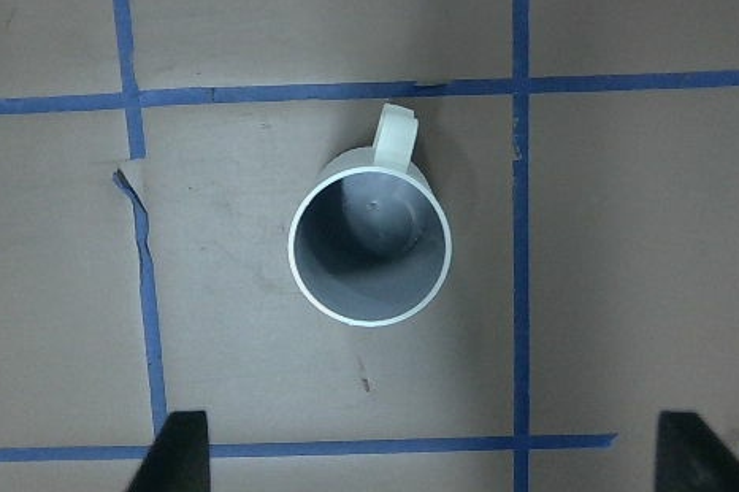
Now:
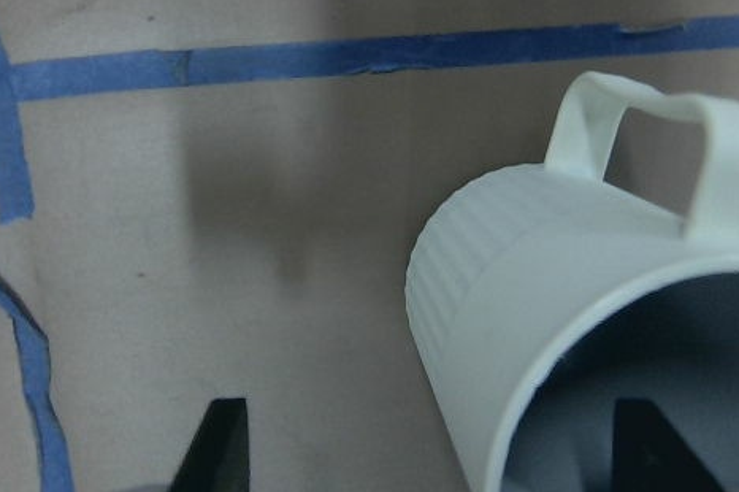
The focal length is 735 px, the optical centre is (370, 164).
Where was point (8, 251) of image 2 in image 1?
[133, 173]
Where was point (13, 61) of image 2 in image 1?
[140, 89]
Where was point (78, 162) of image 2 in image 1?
[165, 135]
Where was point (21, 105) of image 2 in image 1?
[142, 109]
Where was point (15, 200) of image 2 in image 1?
[137, 150]
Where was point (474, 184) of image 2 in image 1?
[343, 155]
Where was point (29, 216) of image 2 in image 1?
[143, 158]
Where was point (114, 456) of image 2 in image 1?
[174, 274]
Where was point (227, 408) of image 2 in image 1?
on the gripper
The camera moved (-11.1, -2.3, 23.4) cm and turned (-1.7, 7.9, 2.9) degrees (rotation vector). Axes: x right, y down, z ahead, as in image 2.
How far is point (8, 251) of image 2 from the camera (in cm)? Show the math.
Match in image 1: (133, 173)
Lens distortion: small
Corrected for the turn = (133, 173) rotated by (1.7, -7.9, -2.9) degrees = (15, 166)
Parallax in y = 166 − 251 = -85 px
Pixels from centre = 166 − 164 = 2 px
Depth = (focal length × move down − pixels from centre × move ahead) ÷ parallax = (735 × (-2.3) − 2 × 23.4) ÷ (-85) = (-1690.5 − 46.8) ÷ (-85) = -1737.3 ÷ (-85) = 20.4 cm
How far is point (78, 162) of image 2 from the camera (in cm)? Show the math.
Match in image 1: (165, 135)
Lens distortion: small
Corrected for the turn = (165, 135) rotated by (1.7, -7.9, -2.9) degrees = (48, 125)
Parallax in y = 125 − 162 = -37 px
Pixels from centre = 125 − 164 = -39 px
Depth = (focal length × move down − pixels from centre × move ahead) ÷ parallax = (735 × (-2.3) − (-39) × 23.4) ÷ (-37) = (-1690.5 − (-912.6)) ÷ (-37) = -777.9 ÷ (-37) = 21.0 cm
